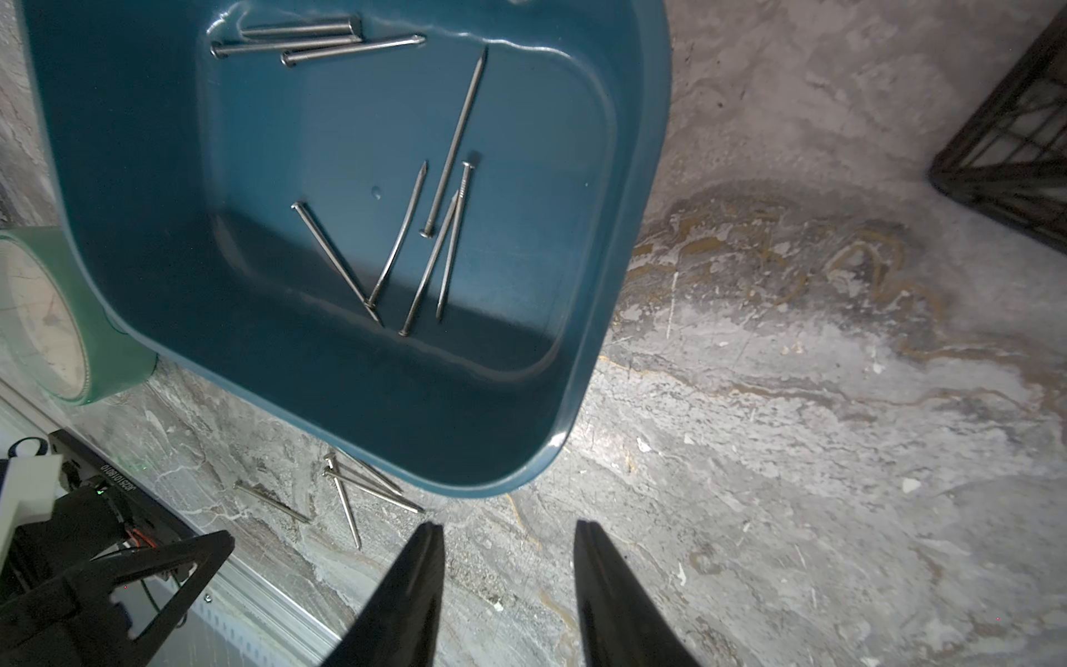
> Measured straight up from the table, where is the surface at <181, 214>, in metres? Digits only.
0.034
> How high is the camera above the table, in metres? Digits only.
0.202
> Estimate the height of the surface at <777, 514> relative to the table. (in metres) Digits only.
0.000
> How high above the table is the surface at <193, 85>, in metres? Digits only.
0.015
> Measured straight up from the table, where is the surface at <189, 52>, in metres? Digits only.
0.016
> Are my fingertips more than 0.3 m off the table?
No.
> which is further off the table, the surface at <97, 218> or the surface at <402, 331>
surface at <97, 218>
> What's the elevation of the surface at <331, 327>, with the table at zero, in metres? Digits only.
0.023
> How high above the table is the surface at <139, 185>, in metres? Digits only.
0.050
